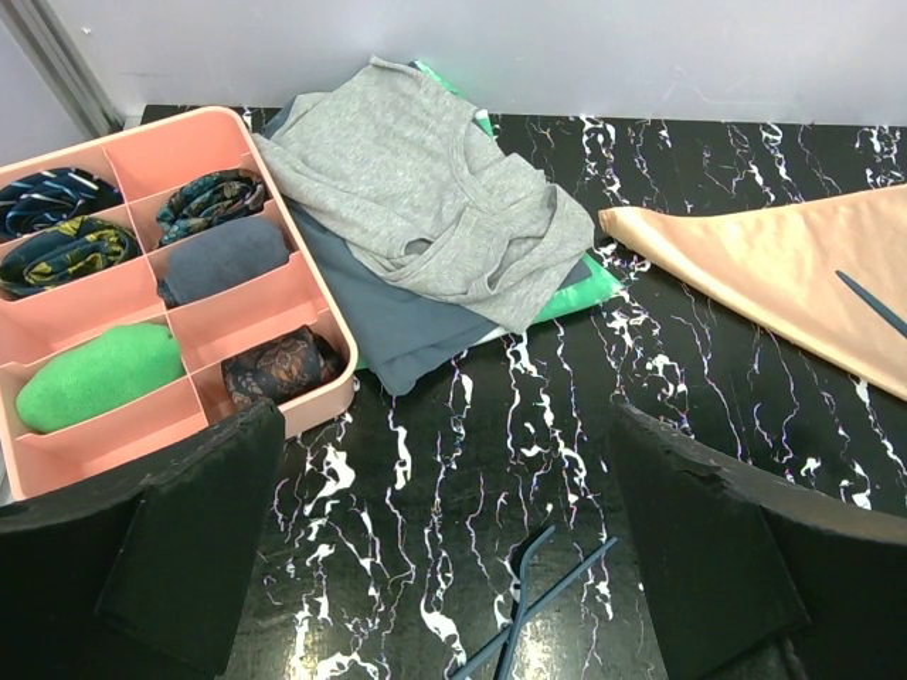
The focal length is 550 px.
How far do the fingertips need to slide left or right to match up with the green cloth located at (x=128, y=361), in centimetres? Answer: 23.2 cm to the left
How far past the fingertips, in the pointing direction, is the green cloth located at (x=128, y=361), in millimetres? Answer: ~160 mm
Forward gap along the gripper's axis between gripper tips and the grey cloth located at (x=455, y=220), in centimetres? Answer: ~32.5 cm
